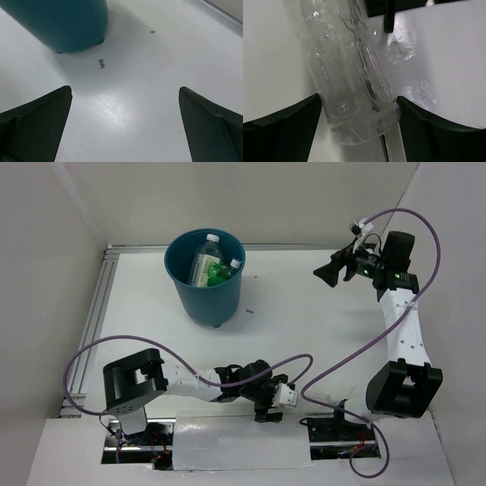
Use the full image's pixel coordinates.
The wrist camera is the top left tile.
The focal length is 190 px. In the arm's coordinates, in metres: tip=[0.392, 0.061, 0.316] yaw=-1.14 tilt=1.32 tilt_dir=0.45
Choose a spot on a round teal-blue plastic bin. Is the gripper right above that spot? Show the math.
Round teal-blue plastic bin: at (66, 6)
Spot straight below the gripper: (140, 133)
Offset right in the picture ~ -0.125 m
Offset up in the picture ~ 0.202 m
Picture right, in the arm's axes = (cos(yaw), sin(yaw)) = (cos(-1.14), sin(-1.14)) = (0.418, -0.909)
Picture up, in the arm's axes = (-sin(yaw), cos(yaw)) = (0.909, 0.418)
Move = offset right * picture right + offset up * picture up = -0.125 * (0.418, -0.909) + 0.202 * (0.909, 0.418) = (0.131, 0.198) m
Goal = tip + move = (0.392, 0.061) + (0.131, 0.198) = (0.523, 0.259) m
Distance to move = sqrt(0.131**2 + 0.198**2) = 0.237 m
Lined up (within 0.02 m)? 0.237 >= 0.02, so no
